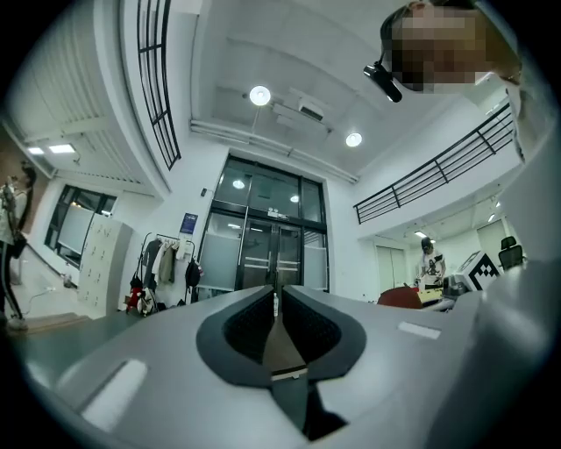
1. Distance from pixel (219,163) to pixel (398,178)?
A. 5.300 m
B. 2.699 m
A.
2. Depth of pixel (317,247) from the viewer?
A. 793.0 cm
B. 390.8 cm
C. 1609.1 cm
B.
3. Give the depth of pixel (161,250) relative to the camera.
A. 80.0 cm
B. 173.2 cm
B.
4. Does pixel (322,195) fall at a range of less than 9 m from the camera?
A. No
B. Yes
B.
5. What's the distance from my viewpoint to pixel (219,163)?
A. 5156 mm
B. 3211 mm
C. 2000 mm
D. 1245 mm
B.
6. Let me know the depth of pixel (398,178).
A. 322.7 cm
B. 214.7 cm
A.
